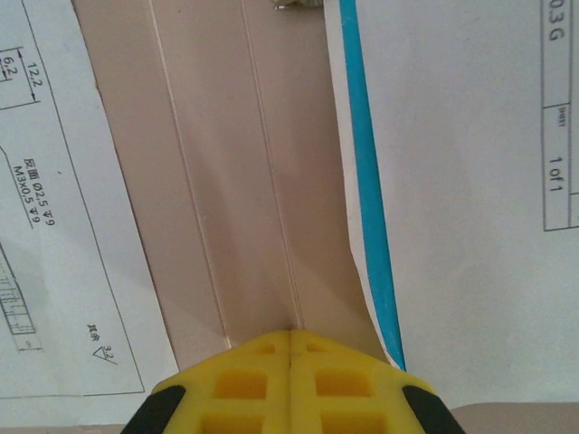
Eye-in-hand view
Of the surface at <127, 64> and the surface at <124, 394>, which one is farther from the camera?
the surface at <124, 394>
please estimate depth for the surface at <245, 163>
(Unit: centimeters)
around 8.1 cm
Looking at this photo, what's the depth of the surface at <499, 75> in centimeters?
around 6.9 cm
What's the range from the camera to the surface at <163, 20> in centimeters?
around 7.5 cm
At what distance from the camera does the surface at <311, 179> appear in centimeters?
around 8.1 cm
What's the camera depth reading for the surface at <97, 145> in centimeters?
around 8.4 cm
